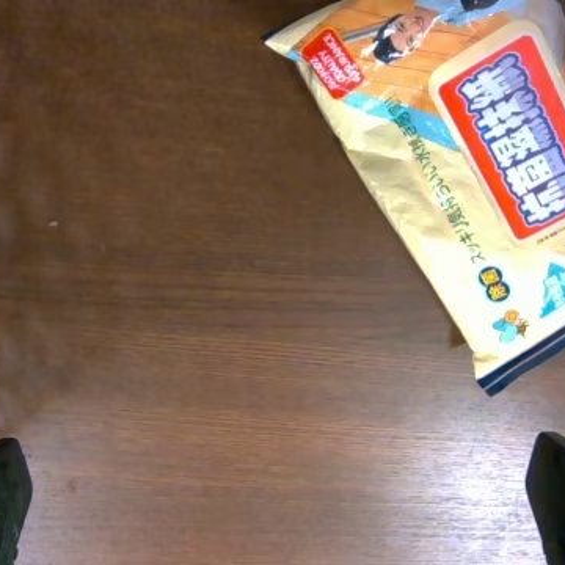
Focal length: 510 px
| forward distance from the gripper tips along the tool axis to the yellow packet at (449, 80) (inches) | 7 |
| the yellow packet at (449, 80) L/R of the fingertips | right |
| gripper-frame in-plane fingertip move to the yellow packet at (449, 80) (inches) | right by 3, up by 2 |
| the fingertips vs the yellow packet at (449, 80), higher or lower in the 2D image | lower |
